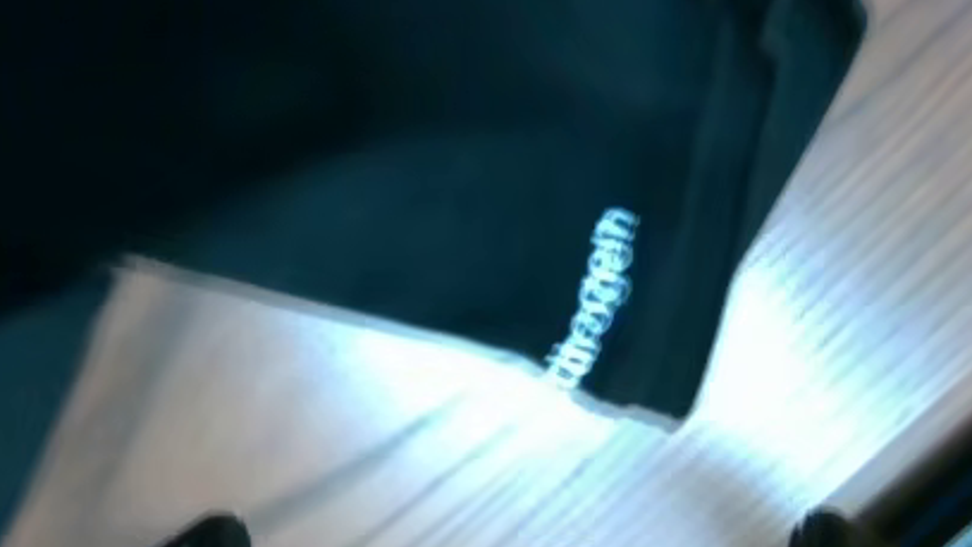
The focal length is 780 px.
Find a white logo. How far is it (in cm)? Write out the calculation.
Location: (605, 285)
Endpoints: (566, 385), (629, 212)
Size in pixels = √((629 - 566)² + (385 - 212)²) = 184 px
True size ≈ 4.0 cm
Depth = focal length · true size / size in pixels = 780 · 4.0 / 184 = 17.0 cm
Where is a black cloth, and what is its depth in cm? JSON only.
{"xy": [414, 84], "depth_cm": 14.8}
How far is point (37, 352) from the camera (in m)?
0.150
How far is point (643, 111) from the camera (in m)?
0.163
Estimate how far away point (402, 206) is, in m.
0.153
